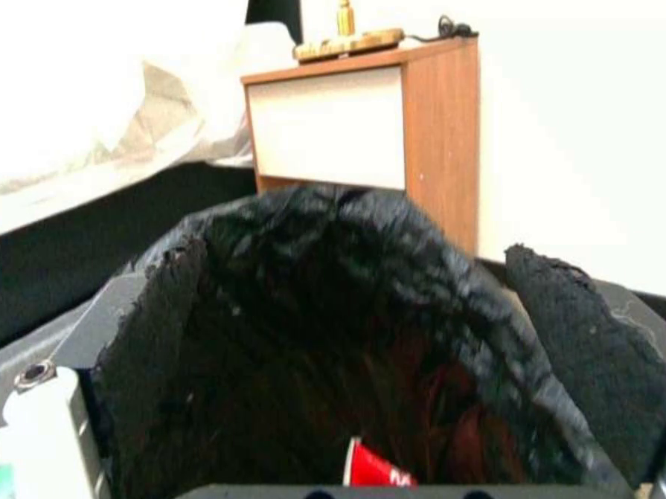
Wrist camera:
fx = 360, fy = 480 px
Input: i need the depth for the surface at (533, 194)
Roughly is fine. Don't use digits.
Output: Seventy-nine centimetres.
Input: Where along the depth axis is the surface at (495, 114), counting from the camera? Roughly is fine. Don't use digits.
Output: Eighty centimetres.
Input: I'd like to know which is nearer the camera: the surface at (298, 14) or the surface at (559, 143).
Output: The surface at (559, 143).
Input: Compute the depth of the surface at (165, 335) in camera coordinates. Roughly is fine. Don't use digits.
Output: Ten centimetres.
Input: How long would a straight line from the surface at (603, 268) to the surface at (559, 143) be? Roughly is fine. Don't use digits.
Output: Twenty-one centimetres.
